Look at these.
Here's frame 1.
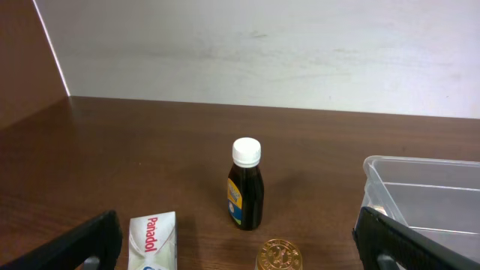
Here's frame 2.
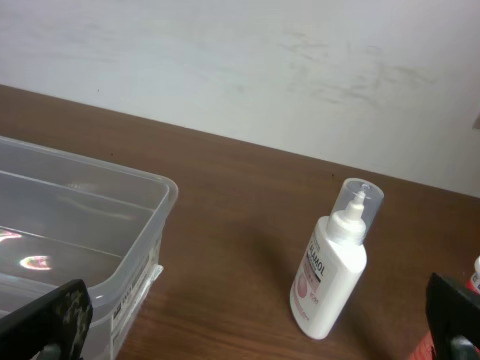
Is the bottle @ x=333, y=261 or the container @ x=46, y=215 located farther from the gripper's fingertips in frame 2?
The container
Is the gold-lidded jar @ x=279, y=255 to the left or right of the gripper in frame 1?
Right
